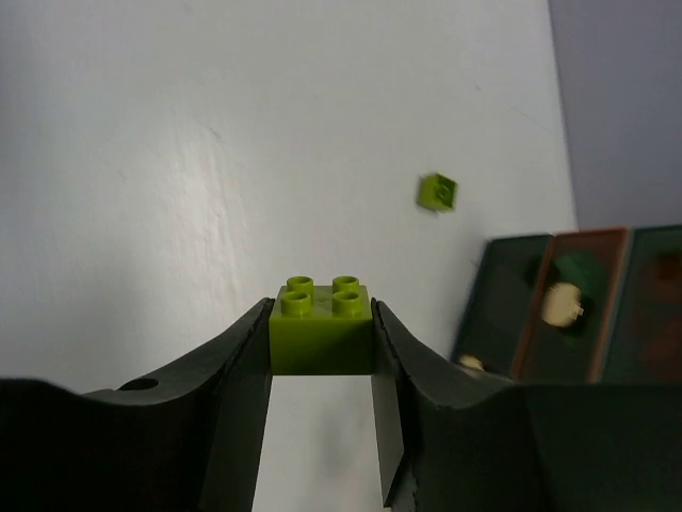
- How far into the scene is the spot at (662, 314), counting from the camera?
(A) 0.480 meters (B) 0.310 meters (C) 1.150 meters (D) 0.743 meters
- B
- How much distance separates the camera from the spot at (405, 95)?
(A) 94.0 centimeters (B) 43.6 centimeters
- B
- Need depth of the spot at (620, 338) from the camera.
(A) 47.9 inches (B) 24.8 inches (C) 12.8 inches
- C
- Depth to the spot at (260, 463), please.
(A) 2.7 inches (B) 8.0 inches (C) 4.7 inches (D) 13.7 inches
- D
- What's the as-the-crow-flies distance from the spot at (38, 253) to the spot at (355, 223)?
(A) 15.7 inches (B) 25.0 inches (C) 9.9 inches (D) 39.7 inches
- C
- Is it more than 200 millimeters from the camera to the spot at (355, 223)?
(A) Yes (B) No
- A
